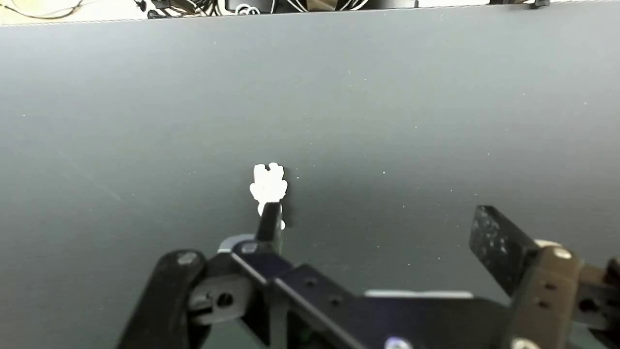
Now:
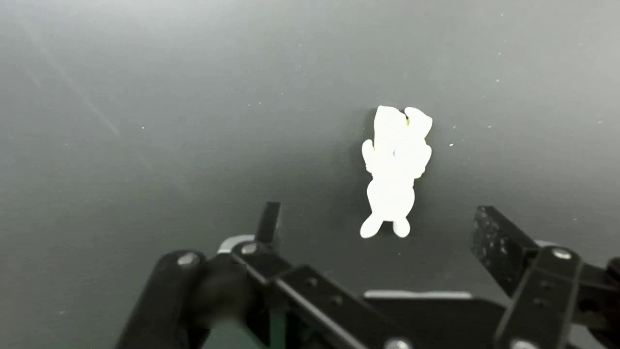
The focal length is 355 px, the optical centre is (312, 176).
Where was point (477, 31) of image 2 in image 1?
[295, 122]
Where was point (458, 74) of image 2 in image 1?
[291, 143]
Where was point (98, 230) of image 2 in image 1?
[115, 254]
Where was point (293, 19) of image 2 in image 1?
[203, 128]
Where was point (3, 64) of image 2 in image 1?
[49, 172]
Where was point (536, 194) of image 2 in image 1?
[346, 195]
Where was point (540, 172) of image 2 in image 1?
[344, 184]
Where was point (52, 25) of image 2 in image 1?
[75, 148]
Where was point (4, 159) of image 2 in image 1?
[54, 223]
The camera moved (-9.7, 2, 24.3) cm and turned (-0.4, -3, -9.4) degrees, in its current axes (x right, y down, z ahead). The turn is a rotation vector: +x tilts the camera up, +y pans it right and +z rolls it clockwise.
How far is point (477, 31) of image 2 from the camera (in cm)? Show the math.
Same point in image 1: (295, 122)
Lens distortion: small
With the camera's turn undone = (295, 122) rotated by (0.4, 3, 9.4) degrees = (323, 119)
Parallax in x = 323 − 477 = -154 px
Pixels from centre = 323 − 312 = 11 px
Depth = (focal length × move right − pixels from centre × move ahead) / parallax = (355 × (-9.7) − 11 × 24.3) / (-154) = (-3443.5 − 267.3) / (-154) = -3710.8 / (-154) = 24.1 cm
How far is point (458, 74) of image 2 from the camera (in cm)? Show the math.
Same point in image 1: (291, 143)
Lens distortion: small
With the camera's turn undone = (291, 143) rotated by (0.4, 3, 9.4) degrees = (315, 139)
Parallax in x = 315 − 458 = -143 px
Pixels from centre = 315 − 312 = 3 px
Depth = (focal length × move right − pixels from centre × move ahead) / parallax = (355 × (-9.7) − 3 × 24.3) / (-143) = (-3443.5 − 72.9) / (-143) = -3516.4 / (-143) = 24.6 cm
